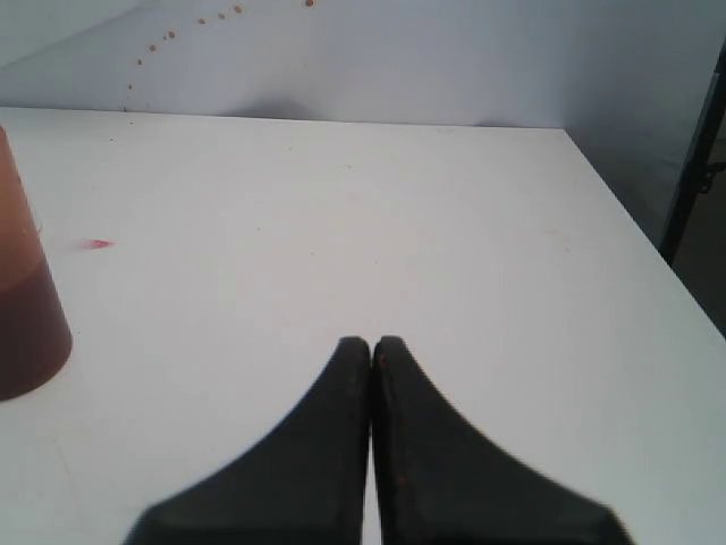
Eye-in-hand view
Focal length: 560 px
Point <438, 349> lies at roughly 383 mm from the camera.
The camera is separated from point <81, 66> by 679 mm.
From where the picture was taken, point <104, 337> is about 378 mm away.
